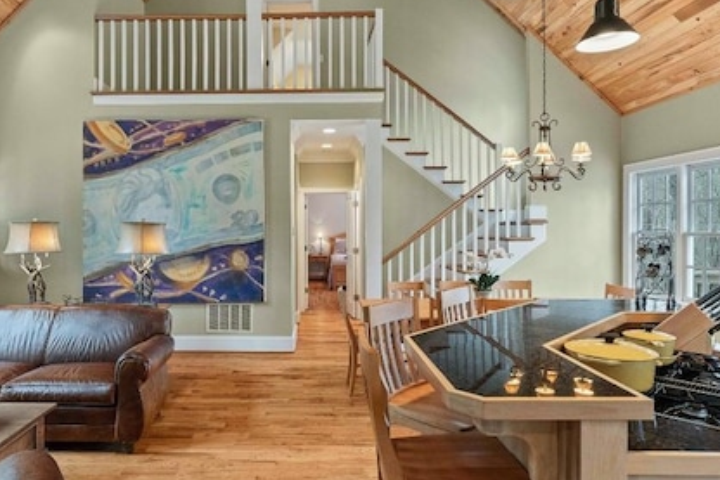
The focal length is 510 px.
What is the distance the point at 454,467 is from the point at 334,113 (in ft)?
14.3

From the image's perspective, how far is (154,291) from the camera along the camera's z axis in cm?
527

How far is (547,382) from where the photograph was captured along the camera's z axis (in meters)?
1.36

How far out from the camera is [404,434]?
2.38 m

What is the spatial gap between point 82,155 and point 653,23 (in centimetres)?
558

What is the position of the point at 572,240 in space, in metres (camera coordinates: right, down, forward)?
(2.53, -0.02, 6.58)

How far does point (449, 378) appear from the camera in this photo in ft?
4.50

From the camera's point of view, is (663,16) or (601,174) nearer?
(663,16)

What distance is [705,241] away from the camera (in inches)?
209

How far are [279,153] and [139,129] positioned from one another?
1501mm

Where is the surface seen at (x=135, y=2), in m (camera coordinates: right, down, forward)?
(-2.90, -3.06, 6.24)

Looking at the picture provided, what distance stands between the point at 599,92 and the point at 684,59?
5.03ft

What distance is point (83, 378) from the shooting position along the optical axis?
2976 millimetres

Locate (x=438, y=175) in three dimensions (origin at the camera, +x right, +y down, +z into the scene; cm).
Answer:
(92, -79, 635)

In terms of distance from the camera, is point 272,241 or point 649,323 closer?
point 649,323

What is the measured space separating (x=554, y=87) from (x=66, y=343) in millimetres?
5971

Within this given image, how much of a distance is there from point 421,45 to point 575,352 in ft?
20.2

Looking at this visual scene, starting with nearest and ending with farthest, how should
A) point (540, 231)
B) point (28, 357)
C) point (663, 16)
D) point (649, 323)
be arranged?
point (649, 323), point (28, 357), point (663, 16), point (540, 231)

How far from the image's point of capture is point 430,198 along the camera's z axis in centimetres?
690

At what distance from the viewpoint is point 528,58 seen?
6.63 m

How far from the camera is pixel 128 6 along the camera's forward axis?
6.01 m

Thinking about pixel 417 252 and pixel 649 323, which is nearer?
pixel 649 323

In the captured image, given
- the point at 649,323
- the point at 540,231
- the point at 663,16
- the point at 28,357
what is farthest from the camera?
the point at 540,231
